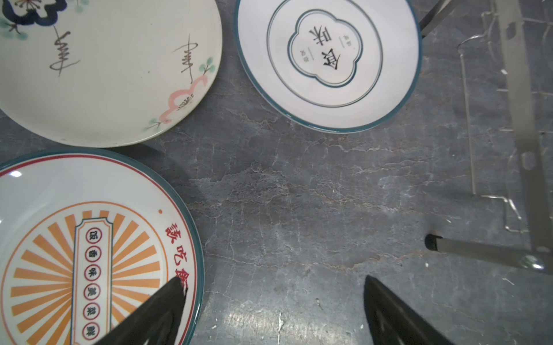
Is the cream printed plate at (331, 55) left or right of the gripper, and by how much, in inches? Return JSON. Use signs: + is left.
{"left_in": -2.6}
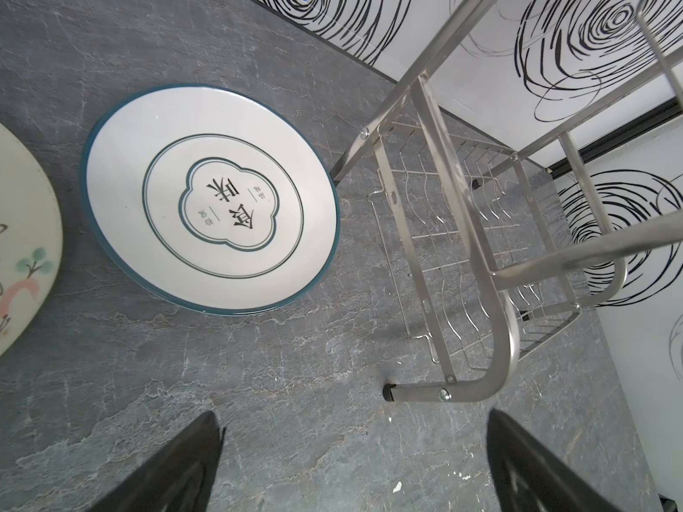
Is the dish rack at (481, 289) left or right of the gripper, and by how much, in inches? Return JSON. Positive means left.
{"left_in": -3.3}
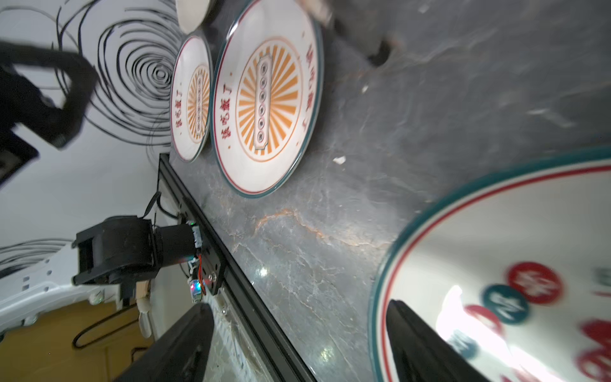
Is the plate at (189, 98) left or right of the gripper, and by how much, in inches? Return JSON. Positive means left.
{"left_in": 8.0}
